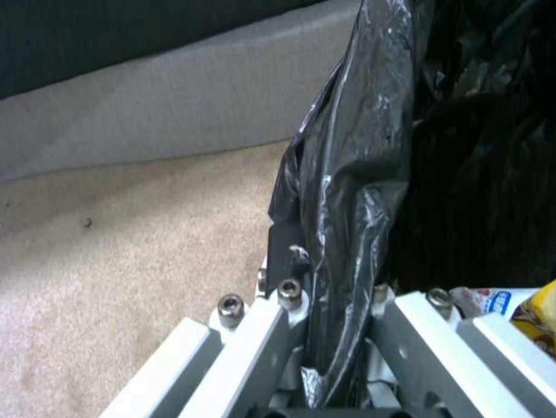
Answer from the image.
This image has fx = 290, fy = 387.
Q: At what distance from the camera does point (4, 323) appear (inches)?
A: approximately 16.7 in
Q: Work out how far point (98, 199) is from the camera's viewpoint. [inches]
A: approximately 20.7 in
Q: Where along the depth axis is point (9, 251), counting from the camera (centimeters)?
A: approximately 49.4 cm
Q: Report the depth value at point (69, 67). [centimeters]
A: approximately 40.7 cm
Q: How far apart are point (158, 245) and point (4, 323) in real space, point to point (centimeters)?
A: approximately 23.8 cm
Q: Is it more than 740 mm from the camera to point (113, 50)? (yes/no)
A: no
